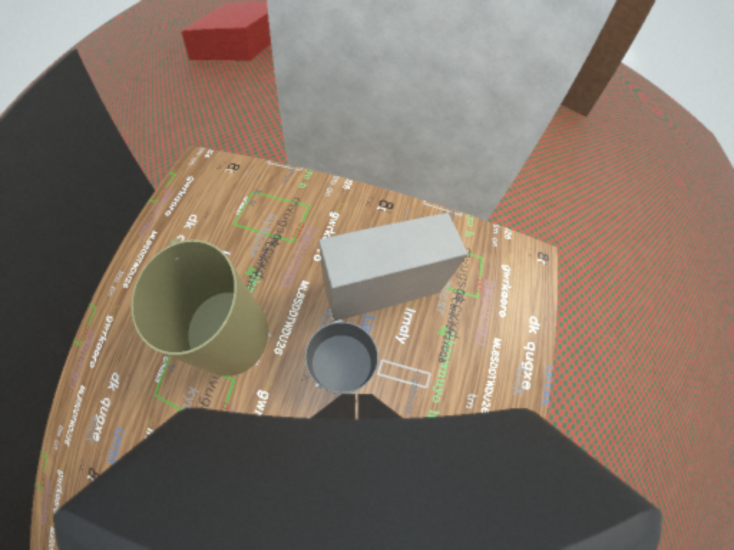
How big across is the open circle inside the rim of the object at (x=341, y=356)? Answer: Approximately 5.9cm.
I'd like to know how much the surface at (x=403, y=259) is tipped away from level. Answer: Approximately 0°.
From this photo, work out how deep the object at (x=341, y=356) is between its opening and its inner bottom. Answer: Approximately 3.6cm.
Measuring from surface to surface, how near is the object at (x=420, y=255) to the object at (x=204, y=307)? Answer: Approximately 6.4cm.
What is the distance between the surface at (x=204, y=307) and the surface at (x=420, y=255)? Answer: Approximately 22.0cm.
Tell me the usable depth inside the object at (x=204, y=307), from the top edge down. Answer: Approximately 10.2cm.
